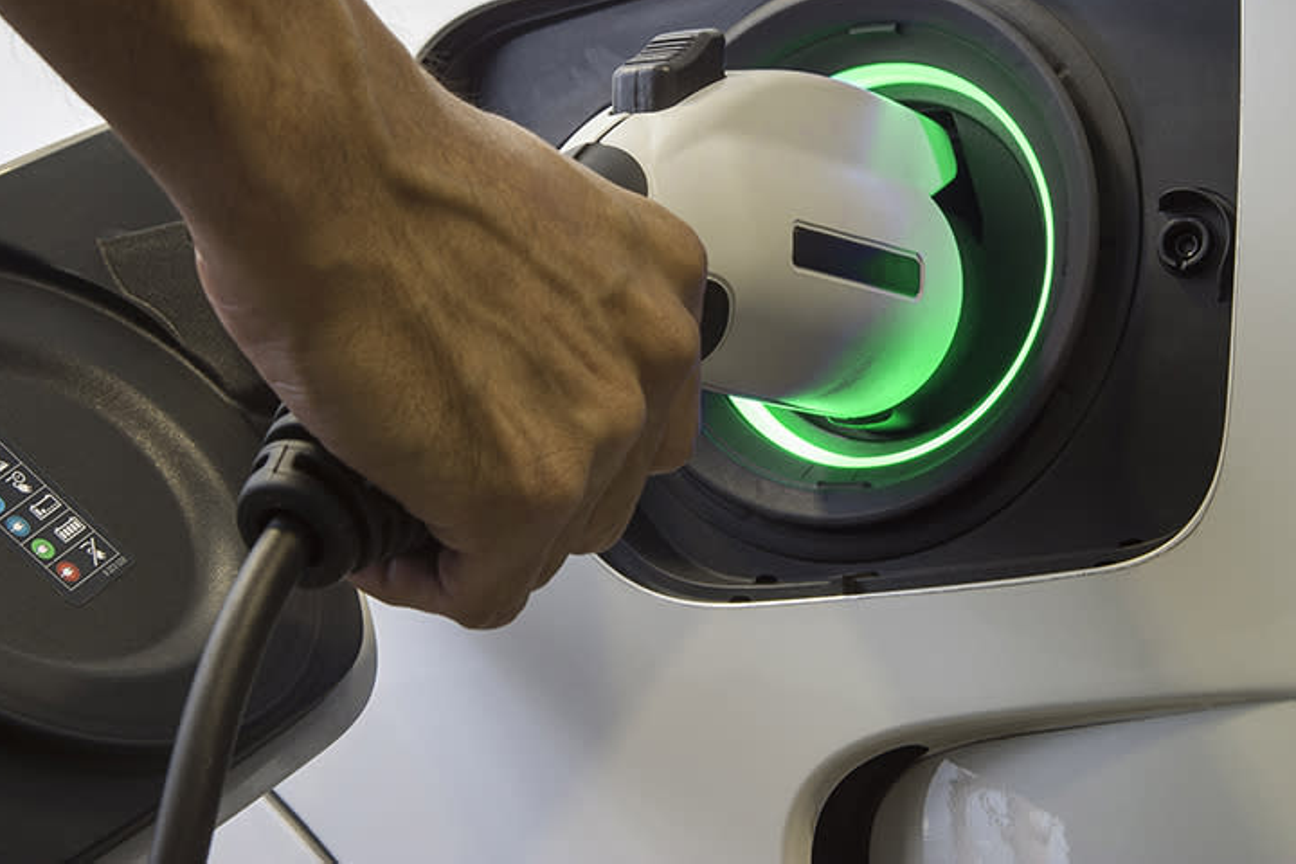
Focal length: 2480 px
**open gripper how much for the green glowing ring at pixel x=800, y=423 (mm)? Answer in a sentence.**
The estimated width of the green glowing ring at pixel x=800, y=423 is 98 mm.

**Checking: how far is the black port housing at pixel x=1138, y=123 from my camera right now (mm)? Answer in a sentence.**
The range from the camera to the black port housing at pixel x=1138, y=123 is 554 mm.

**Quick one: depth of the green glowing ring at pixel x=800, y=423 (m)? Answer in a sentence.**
The green glowing ring at pixel x=800, y=423 has a depth from the camera of 0.638 m.

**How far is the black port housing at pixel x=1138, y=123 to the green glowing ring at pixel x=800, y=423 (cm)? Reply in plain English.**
Straight-line distance, the black port housing at pixel x=1138, y=123 to the green glowing ring at pixel x=800, y=423: 13.0 cm.

